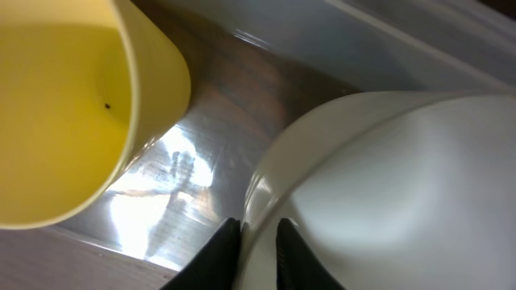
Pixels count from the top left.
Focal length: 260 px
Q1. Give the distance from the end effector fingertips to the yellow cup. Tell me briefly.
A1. Estimated at 0.123 metres.

